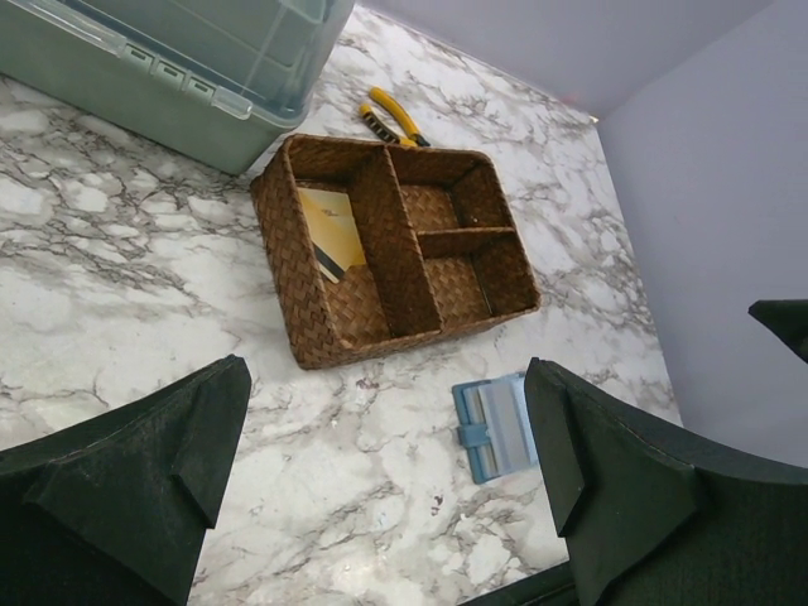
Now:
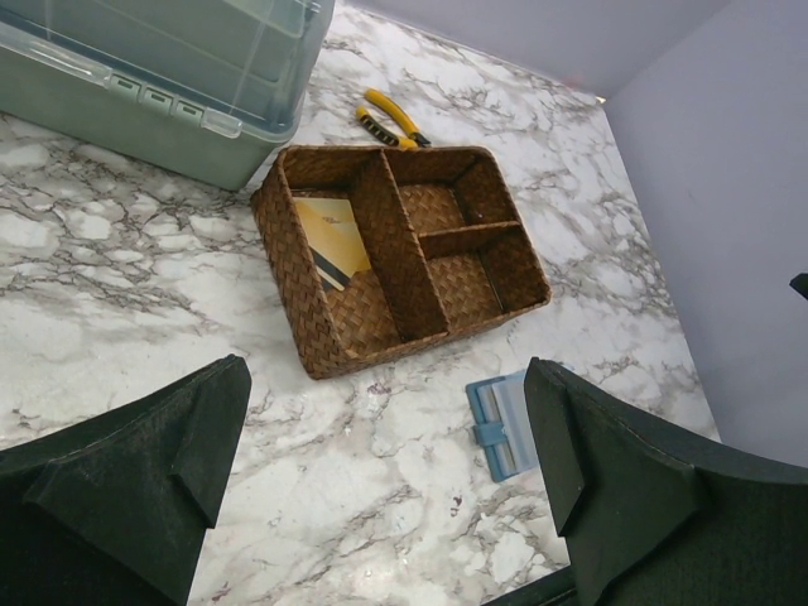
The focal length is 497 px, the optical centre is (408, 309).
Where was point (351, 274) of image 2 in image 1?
[346, 268]
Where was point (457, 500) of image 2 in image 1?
[438, 499]
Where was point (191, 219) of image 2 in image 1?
[189, 199]
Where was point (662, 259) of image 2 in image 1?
[644, 277]
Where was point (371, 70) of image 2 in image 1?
[376, 69]
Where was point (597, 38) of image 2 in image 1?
[595, 59]
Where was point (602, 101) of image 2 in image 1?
[595, 121]
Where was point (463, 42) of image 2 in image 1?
[467, 51]
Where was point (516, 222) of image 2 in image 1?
[511, 229]
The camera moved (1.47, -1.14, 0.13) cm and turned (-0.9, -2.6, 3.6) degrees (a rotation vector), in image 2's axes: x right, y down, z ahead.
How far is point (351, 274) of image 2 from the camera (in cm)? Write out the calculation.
Match in image 1: (346, 268)
Lens distortion: small
With the camera's turn undone = (346, 268) rotated by (0.9, 2.6, -3.6) degrees = (366, 264)
Shift in x = 366 - 351 = 15 px
Pixels from centre = 366 - 408 = -42 px
Depth = (focal length · move right - pixels from centre · move ahead) / shift = (497 · 1.47 - (-42) · 0.13) / 15 = (730.59 - (-5.46)) / 15 = 736.05 / 15 = 49.1 cm
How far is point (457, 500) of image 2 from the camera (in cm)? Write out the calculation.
Match in image 1: (438, 499)
Lens distortion: small
With the camera's turn undone = (438, 499) rotated by (0.9, 2.6, -3.6) degrees = (472, 488)
Shift in x = 472 - 457 = 15 px
Pixels from centre = 472 - 408 = 64 px
Depth = (focal length · move right - pixels from centre · move ahead) / shift = (497 · 1.47 - 64 · 0.13) / 15 = (730.59 - 8.32) / 15 = 722.27 / 15 = 48.2 cm
